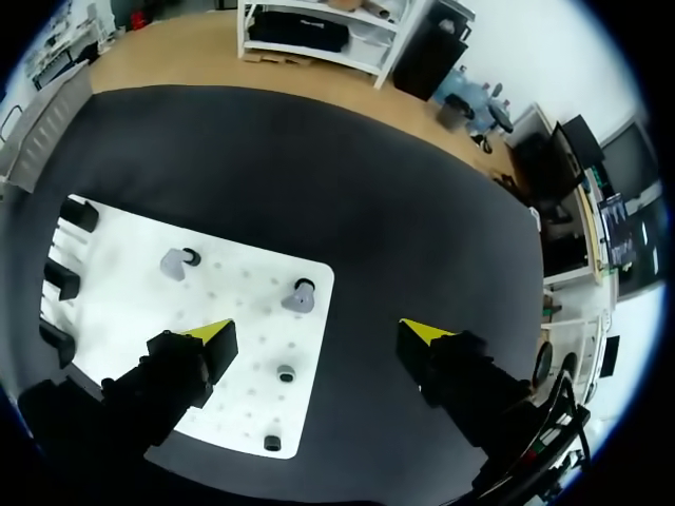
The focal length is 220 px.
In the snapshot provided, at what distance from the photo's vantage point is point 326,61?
4.564 feet

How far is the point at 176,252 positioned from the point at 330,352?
4.82 inches

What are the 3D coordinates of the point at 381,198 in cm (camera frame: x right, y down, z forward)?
(5.0, -4.2, 19.2)

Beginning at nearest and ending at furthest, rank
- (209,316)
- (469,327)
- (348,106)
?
(209,316) < (469,327) < (348,106)

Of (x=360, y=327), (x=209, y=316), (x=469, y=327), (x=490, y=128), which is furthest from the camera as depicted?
(x=490, y=128)

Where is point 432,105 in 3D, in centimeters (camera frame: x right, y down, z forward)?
(96.0, -124.2, 152.3)

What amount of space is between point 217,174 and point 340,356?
0.174 meters

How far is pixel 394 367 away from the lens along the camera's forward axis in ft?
0.503

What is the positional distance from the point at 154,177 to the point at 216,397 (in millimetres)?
188

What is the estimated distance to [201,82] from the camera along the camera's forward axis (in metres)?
1.083

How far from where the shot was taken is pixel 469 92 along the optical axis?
4.193 ft

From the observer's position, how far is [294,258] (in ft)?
0.505

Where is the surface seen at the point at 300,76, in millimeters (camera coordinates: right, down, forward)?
(-176, -1223, 1265)

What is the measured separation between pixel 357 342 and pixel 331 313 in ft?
0.097

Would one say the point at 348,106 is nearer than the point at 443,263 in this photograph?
No

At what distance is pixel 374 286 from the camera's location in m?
0.168

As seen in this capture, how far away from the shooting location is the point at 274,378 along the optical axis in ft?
0.422

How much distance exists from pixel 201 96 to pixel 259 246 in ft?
0.654

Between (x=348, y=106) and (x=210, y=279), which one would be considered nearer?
(x=210, y=279)

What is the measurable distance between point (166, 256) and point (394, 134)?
246mm

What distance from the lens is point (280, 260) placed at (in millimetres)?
151

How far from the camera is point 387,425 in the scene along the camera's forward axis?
137 millimetres

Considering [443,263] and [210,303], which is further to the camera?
[443,263]
